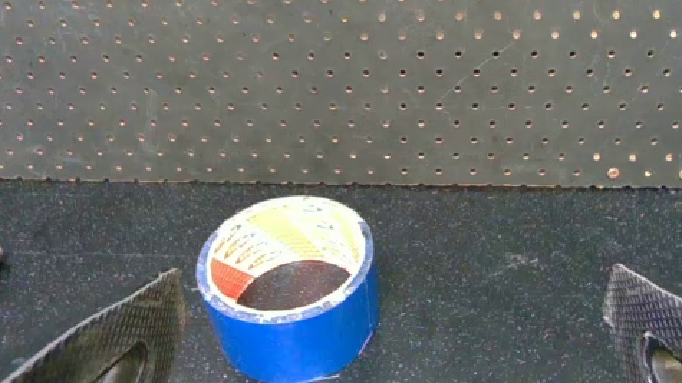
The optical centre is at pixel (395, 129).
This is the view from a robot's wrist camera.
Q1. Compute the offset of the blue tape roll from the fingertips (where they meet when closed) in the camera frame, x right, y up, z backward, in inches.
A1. -1.8, -2.8, -4.7

